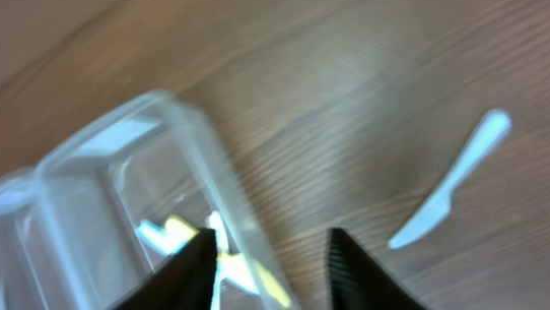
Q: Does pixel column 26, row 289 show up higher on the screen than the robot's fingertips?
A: no
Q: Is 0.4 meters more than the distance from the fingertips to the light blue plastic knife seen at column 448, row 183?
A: yes
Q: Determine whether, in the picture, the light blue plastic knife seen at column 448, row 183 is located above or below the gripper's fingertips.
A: above
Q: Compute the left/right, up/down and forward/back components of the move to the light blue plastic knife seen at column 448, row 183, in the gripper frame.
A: right: 0.185 meters; down: 0.122 meters; forward: 0.210 meters
